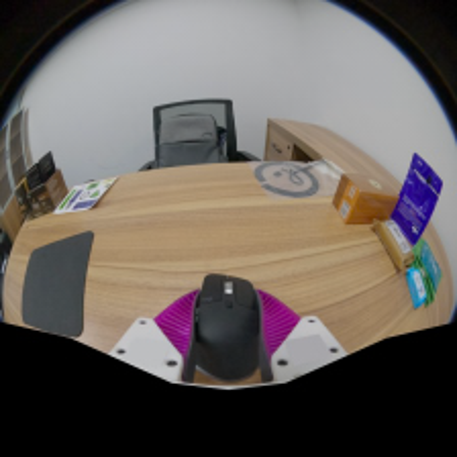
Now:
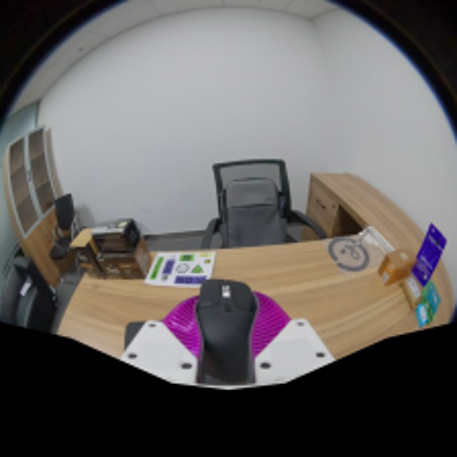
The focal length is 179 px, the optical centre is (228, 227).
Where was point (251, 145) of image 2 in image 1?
[208, 95]
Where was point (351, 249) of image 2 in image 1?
[291, 173]
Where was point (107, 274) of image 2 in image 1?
[33, 211]
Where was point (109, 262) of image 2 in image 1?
[33, 197]
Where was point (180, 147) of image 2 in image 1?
[135, 101]
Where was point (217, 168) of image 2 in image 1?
[157, 110]
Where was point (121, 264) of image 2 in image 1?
[39, 196]
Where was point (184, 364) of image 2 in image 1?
on the gripper
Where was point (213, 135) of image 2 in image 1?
[168, 87]
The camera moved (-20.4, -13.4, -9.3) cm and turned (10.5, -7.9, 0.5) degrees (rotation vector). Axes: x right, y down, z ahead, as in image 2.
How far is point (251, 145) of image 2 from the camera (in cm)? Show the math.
Match in image 1: (208, 95)
Lens distortion: too large to triangulate
Depth by eye ≈ 140.8 cm
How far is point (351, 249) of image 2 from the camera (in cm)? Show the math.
Match in image 1: (291, 173)
Lens distortion: too large to triangulate
Depth by eye ≈ 49.5 cm
